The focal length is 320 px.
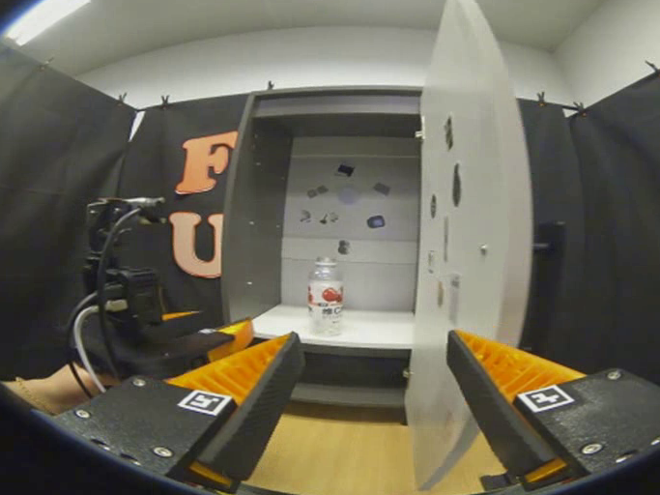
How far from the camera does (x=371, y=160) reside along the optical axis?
2.885 feet

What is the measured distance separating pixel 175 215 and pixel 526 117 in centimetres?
161.1

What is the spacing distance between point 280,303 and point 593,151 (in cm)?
143.0

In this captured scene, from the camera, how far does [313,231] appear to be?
90.0 centimetres

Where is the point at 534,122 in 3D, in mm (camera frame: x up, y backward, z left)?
(608, -1006, -882)

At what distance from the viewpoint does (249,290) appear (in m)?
0.70

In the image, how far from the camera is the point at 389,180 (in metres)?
0.87

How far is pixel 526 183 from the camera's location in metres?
0.14

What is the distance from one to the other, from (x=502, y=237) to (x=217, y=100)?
147.6cm

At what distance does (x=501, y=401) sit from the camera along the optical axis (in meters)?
0.08

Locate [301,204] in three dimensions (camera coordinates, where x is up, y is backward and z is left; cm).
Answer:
(14.5, -90.8, 8.9)

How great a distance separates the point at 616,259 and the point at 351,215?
1.03 meters

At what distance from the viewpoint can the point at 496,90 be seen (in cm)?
14.6

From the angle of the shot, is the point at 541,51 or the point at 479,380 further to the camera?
the point at 541,51

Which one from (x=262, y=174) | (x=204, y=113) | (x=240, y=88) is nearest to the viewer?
(x=262, y=174)

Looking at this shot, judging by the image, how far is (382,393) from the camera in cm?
68.0

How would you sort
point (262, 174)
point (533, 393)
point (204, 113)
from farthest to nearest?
point (204, 113) → point (262, 174) → point (533, 393)

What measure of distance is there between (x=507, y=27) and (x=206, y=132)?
237.0 centimetres

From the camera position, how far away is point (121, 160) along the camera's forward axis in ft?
4.01

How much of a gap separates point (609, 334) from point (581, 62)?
220.7cm

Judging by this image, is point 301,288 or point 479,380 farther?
point 301,288

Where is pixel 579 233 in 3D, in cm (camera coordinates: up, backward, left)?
(3.8, -94.6, -100.9)

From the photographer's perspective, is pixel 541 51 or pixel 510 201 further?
pixel 541 51
